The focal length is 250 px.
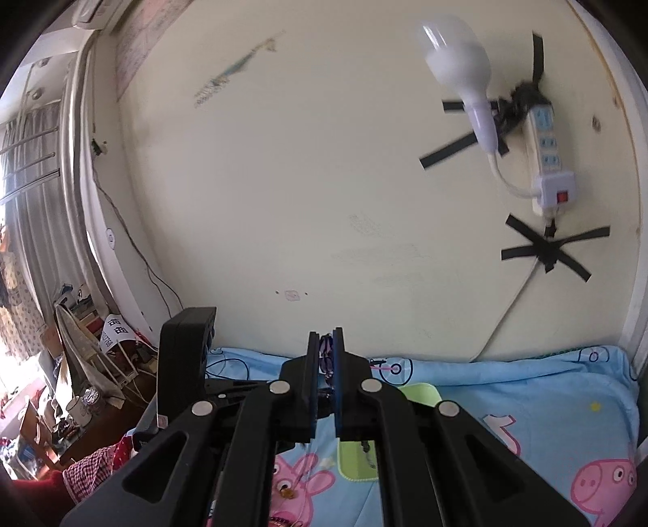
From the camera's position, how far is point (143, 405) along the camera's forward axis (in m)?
0.606

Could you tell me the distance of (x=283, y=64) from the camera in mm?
311

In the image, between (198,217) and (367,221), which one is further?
(198,217)

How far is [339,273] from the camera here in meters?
0.452

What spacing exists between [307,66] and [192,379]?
0.442 m

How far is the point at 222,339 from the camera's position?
764mm

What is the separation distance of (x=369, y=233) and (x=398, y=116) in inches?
7.50

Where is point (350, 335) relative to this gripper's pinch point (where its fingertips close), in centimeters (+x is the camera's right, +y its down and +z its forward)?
(5.1, 8.5, 37.5)

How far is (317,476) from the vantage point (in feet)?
1.026

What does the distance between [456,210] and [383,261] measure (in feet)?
0.479

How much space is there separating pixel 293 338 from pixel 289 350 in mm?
52

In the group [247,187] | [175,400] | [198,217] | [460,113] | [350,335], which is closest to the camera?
[175,400]

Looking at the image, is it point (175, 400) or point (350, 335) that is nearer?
point (175, 400)

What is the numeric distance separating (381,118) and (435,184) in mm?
124

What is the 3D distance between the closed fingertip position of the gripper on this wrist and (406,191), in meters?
0.287

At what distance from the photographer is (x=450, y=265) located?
353mm

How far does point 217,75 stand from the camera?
36.1cm

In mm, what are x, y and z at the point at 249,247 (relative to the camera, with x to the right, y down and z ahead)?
(-166, -63, 523)

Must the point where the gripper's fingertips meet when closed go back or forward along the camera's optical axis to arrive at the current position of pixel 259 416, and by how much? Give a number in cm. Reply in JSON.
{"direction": "back", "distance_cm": 6.8}

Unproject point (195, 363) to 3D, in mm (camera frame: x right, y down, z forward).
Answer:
(-67, 44, 110)

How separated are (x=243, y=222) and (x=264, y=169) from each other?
0.425 feet

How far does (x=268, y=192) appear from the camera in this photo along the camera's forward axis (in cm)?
43.9

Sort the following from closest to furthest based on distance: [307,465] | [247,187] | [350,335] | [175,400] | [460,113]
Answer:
[175,400] < [460,113] < [307,465] < [247,187] < [350,335]

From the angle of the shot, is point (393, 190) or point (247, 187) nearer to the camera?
point (393, 190)

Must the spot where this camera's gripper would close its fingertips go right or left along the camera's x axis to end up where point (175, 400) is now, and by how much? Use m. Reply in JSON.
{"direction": "left", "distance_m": 0.083}

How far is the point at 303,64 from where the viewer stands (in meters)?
0.300

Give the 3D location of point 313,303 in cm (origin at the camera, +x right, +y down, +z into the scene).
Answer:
(-2.6, 5.7, 51.2)
